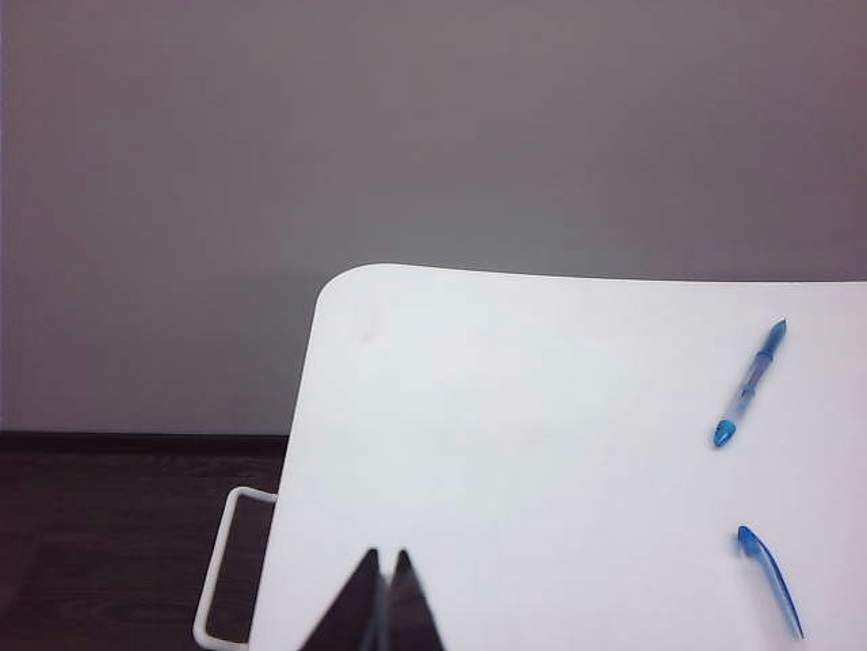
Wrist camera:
Input: Sideways distance, fingertips to the cap at <768, 577>?
Output: 0.160 m to the right, more or less.
Input: Give the vertical distance between the gripper's pointing direction and the cap at <768, 577> in the hand-mounted camera view.
Output: Just 0.165 m down.
Input: If the gripper were to line up with the pen at <752, 384>, would it shift left or right?
Output: The answer is right.
